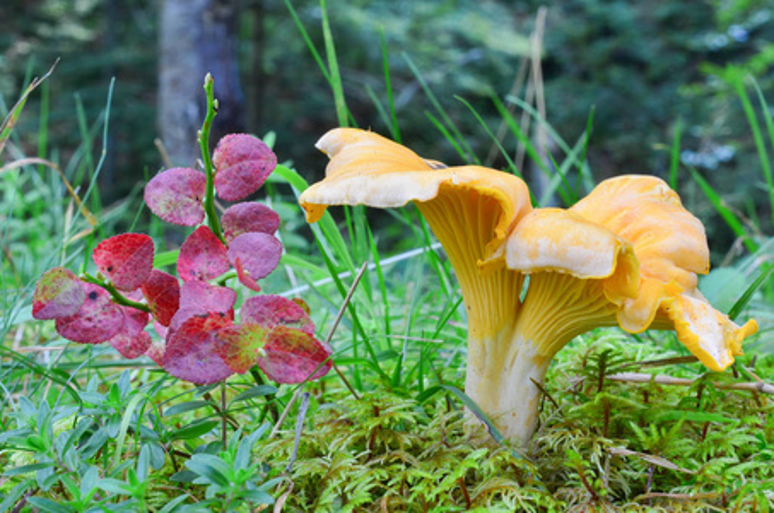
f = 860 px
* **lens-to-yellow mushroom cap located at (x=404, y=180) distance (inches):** 7
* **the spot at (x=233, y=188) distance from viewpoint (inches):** 8
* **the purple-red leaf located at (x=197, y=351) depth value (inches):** 7
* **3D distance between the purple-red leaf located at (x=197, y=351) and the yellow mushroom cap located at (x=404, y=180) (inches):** 2
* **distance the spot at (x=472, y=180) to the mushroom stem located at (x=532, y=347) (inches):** 2
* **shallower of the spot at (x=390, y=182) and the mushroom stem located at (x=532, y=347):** spot at (x=390, y=182)
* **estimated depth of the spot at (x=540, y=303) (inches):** 9
